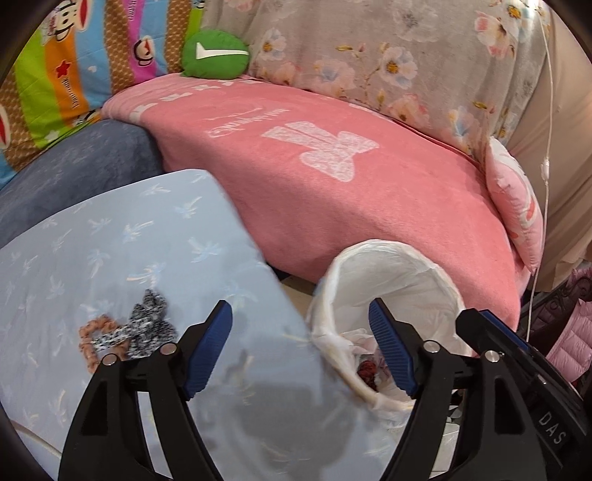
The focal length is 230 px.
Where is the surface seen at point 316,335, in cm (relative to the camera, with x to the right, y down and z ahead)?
(1.6, 9.8, 22.5)

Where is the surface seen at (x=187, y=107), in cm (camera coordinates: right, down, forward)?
(-32.5, -38.4, 50.9)

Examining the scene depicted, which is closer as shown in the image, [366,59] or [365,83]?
[366,59]

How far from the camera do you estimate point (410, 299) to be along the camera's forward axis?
37.3 cm

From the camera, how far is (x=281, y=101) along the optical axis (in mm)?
650

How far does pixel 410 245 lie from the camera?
0.339 m

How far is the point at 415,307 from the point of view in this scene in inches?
14.53

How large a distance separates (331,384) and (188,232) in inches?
10.50

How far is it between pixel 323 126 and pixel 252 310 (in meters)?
0.502

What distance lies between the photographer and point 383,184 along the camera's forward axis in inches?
16.34

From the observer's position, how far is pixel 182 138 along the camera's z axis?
1.470ft

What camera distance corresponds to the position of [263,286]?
26.9cm

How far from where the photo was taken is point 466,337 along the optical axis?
3.76 inches

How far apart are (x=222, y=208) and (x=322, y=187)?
0.167 m

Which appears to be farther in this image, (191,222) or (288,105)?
(288,105)

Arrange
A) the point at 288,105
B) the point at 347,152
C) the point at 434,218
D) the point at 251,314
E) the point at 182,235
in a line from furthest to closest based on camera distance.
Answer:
the point at 288,105 > the point at 347,152 > the point at 434,218 > the point at 182,235 > the point at 251,314

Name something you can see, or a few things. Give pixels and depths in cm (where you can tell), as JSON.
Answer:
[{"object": "orange beaded ring", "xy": [89, 340]}, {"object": "pale blue patterned tabletop", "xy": [111, 259], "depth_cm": 23.1}, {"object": "pink blanket", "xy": [352, 184], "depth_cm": 38.3}, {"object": "speckled black-and-white scrap", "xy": [147, 325], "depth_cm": 17.7}]

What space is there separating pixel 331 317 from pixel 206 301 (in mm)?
142
